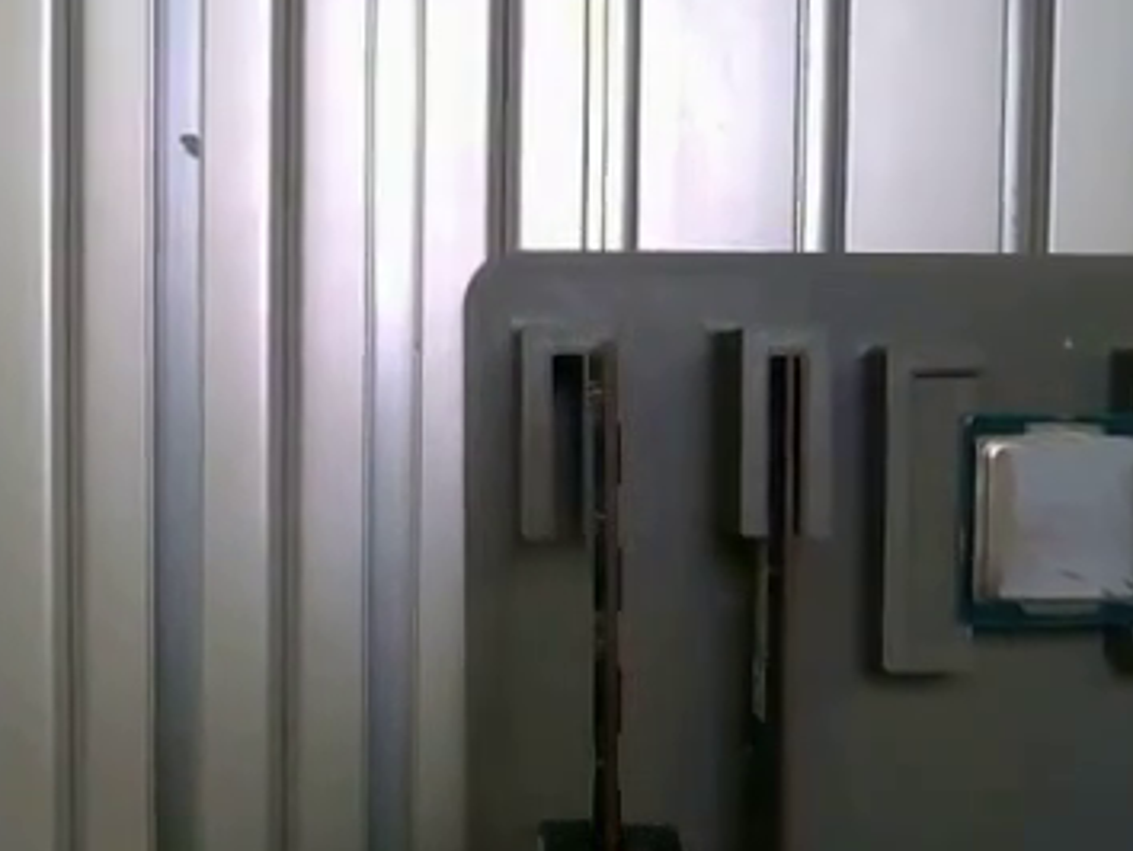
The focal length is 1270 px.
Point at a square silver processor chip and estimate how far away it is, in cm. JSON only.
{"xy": [1064, 491], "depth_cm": 21.9}
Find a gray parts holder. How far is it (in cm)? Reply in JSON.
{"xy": [1083, 811], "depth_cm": 23.4}
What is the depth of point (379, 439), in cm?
23.3
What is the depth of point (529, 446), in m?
0.22
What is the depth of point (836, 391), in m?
0.23
